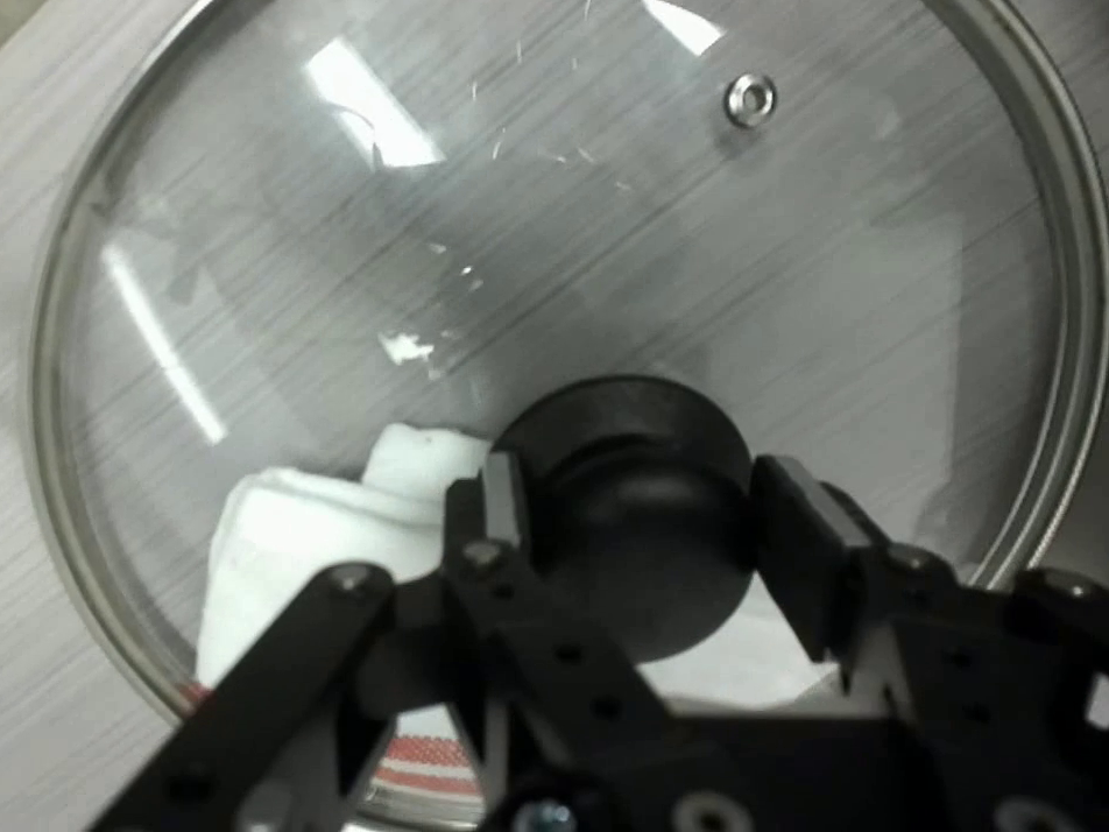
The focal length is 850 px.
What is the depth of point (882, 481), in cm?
22.3
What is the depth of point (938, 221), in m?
0.19
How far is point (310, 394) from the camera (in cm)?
20.5
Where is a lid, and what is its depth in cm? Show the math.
Position in the image: (438, 204)
Edge pixels: (29, 381), (1102, 211)
Size in pixels = √((1102 − 29)² + (381 − 211)²) = 1086 px
True size ≈ 24.3 cm
Distance from the camera = focal length × true size / size in pixels = 850 × 24.3 / 1086 = 19.0 cm
